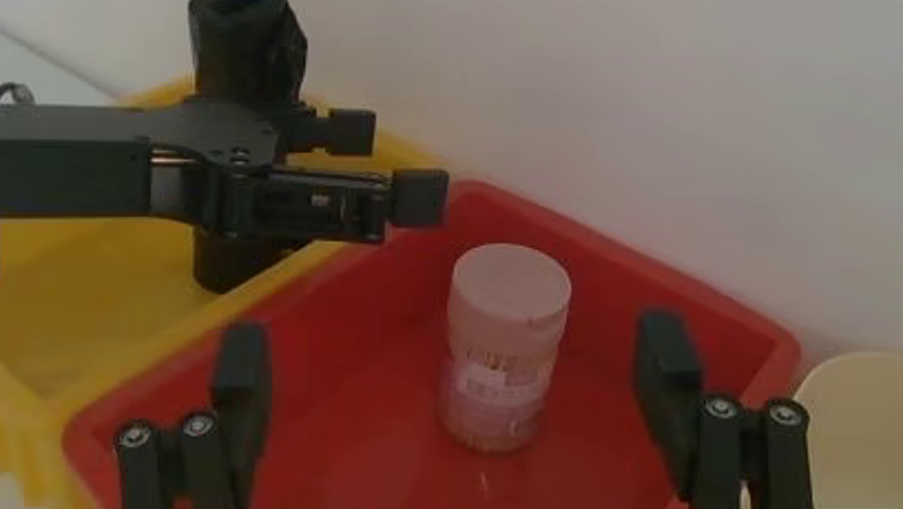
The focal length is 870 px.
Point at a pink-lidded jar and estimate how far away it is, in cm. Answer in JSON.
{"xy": [510, 297], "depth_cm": 34.8}
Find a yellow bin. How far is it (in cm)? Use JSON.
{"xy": [96, 297], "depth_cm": 44.0}
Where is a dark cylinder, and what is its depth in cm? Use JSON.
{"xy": [248, 40], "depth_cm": 37.3}
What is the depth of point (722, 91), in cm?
37.2
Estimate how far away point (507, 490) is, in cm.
36.2
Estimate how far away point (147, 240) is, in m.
0.477
